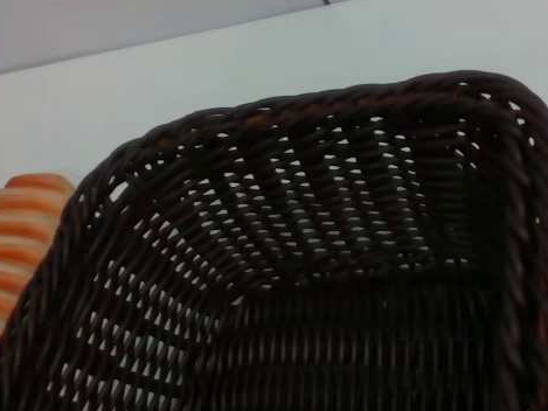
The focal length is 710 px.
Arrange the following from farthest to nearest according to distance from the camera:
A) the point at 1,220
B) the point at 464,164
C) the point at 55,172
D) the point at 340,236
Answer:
the point at 55,172
the point at 1,220
the point at 340,236
the point at 464,164

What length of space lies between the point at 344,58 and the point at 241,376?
0.687ft

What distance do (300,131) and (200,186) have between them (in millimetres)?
59

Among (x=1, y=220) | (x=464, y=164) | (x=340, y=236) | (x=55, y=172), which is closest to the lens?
(x=464, y=164)

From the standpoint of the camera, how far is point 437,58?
1.344 ft

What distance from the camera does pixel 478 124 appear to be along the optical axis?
246 mm

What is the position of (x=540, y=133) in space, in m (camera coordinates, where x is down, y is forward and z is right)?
(-0.023, 0.226, 0.086)

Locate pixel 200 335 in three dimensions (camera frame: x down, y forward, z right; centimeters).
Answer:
(6.6, 35.7, -3.7)

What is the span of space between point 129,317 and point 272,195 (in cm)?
8.4

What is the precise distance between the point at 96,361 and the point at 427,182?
0.519 ft

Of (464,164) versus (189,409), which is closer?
(464,164)

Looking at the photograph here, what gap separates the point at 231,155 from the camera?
298 mm

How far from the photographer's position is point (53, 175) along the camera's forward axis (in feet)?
1.42

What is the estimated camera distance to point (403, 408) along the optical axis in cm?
30.2

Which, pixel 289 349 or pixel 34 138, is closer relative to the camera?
pixel 289 349

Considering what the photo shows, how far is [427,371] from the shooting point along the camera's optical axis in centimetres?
30.6

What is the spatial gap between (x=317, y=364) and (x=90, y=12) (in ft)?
1.07

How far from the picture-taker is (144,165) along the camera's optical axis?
0.30m

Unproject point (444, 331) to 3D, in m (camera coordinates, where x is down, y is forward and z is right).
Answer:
(0.057, 0.314, 0.077)

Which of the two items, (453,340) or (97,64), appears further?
(97,64)

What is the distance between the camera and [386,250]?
333 mm

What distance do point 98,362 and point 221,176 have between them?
95 mm

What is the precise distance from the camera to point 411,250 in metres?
0.33
